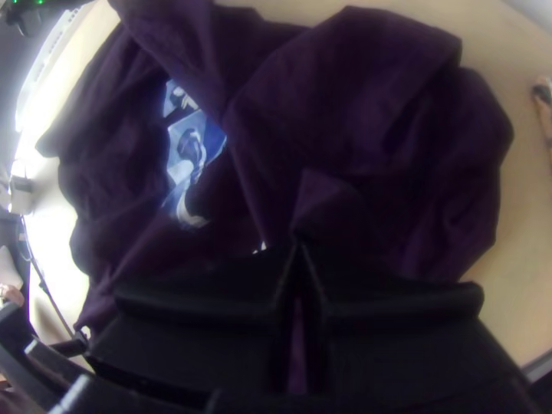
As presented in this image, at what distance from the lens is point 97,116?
277 mm

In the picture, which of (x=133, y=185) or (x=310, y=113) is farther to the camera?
(x=133, y=185)

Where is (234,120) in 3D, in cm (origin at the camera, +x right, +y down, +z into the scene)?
(-3.3, -6.5, 19.3)

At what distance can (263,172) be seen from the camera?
0.185 metres

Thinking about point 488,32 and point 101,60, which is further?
point 101,60

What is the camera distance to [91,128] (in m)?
0.280

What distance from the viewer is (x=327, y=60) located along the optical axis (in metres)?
0.178

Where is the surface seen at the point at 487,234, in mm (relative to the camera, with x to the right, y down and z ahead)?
(163, 27, 156)

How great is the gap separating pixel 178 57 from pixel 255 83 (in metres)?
0.092

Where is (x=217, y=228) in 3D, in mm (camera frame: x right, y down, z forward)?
(-51, 19, 224)

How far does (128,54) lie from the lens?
0.913ft

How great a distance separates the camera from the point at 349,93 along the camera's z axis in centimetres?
18.1

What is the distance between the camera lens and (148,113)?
26.5cm

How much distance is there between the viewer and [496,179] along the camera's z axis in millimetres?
158

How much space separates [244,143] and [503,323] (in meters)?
0.279

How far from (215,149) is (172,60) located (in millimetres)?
100

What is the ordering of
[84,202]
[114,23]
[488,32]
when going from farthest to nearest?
[114,23] → [84,202] → [488,32]

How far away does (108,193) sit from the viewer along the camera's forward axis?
0.269 metres

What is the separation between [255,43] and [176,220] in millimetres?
178

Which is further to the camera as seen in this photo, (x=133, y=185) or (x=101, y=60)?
(x=101, y=60)

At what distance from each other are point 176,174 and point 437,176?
0.760 feet

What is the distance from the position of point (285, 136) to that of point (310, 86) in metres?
0.043

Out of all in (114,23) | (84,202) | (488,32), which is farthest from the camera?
(114,23)
